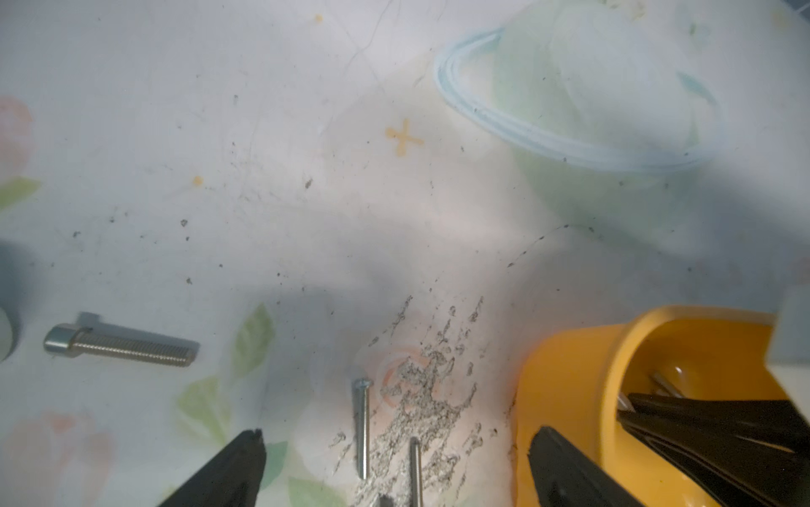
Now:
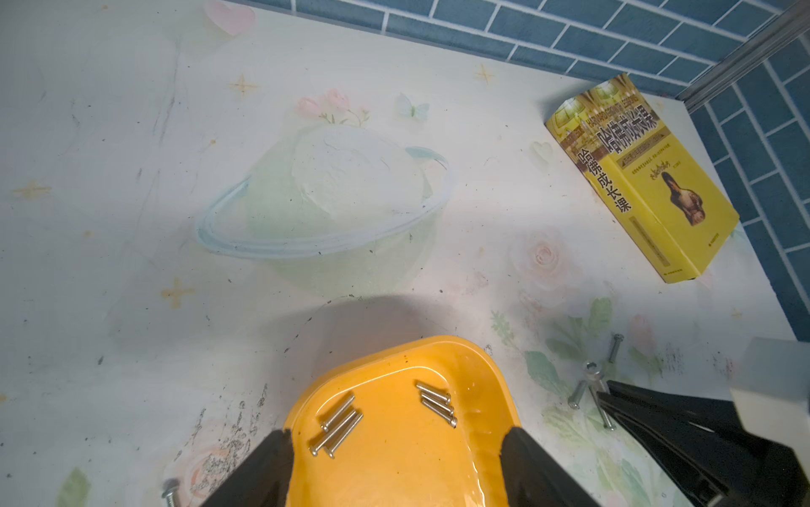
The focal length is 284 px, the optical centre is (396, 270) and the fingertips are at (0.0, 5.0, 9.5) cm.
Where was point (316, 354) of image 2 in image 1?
[542, 285]
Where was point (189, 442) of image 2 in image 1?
[388, 331]
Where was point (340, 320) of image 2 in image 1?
[574, 254]
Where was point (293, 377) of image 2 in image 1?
[513, 302]
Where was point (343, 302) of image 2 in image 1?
[581, 234]
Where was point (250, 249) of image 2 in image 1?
[491, 120]
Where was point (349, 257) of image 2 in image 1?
[596, 179]
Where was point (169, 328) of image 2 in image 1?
[388, 178]
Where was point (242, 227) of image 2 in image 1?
[486, 89]
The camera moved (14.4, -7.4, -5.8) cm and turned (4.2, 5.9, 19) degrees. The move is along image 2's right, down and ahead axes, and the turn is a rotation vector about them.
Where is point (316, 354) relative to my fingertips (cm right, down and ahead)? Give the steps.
Same point in image 1: (542, 285)
Lens distortion: small
With the camera's turn undone = (542, 285) rotated by (-4.2, -5.9, -19) degrees = (508, 263)
Parallax in x = 508 − 316 = 192 px
Pixels from centre = 508 − 396 = 112 px
Depth = (focal length × move right − pixels from centre × move ahead) ÷ parallax = (284 × 14.4 − 112 × (-5.8)) ÷ 192 = (4089.6 − (-649.6)) ÷ 192 = 4739.2 ÷ 192 = 24.7 cm
Right of the camera ≈ -6.9 cm
Down from the camera ≈ 6.8 cm
From the fingertips = (right, down, depth) − fingertips = (-6.9, 6.8, 24.7) − (0.0, 5.0, 9.5) = (-6.9, 1.8, 15.2) cm
Would closing now pinch that exact spot? no
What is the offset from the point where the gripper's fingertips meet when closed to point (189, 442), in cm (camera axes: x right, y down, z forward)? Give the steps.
Same point in image 1: (388, 331)
Lens distortion: small
With the camera's turn undone = (388, 331) rotated by (-4.2, -5.9, -19) degrees = (383, 357)
Parallax in x = 383 − 189 = 194 px
Pixels from centre = 383 − 396 = -13 px
Depth = (focal length × move right − pixels from centre × move ahead) ÷ parallax = (284 × 14.4 − (-13) × (-5.8)) ÷ 194 = (4089.6 − 75.4) ÷ 194 = 4014.2 ÷ 194 = 20.7 cm
Right of the camera ≈ -15.1 cm
Down from the camera ≈ 11.7 cm
From the fingertips = (right, down, depth) − fingertips = (-15.1, 11.7, 20.7) − (0.0, 5.0, 9.5) = (-15.1, 6.7, 11.2) cm
Would closing now pinch that exact spot? no
